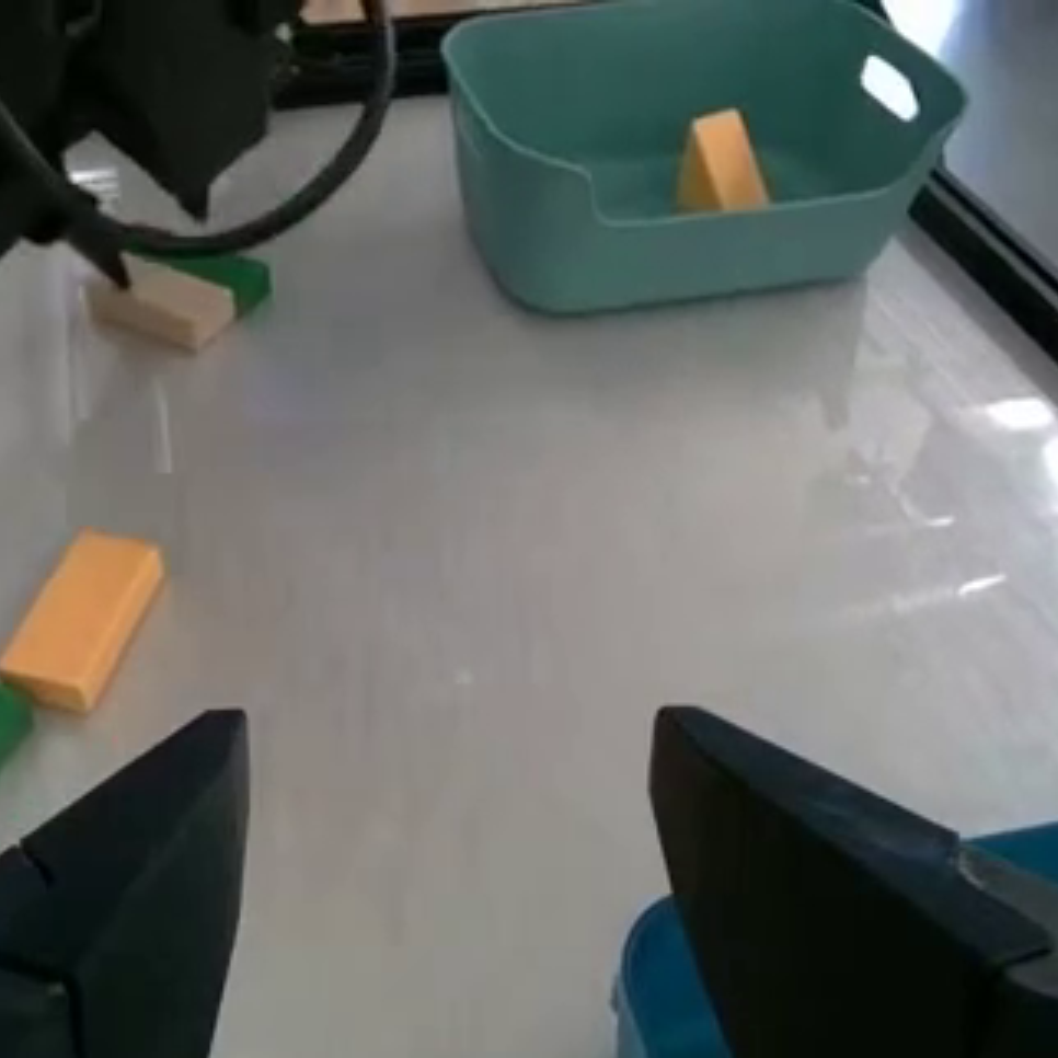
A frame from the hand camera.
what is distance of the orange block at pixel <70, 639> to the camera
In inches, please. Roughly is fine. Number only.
13
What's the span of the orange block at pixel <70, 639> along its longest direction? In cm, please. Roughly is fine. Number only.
6
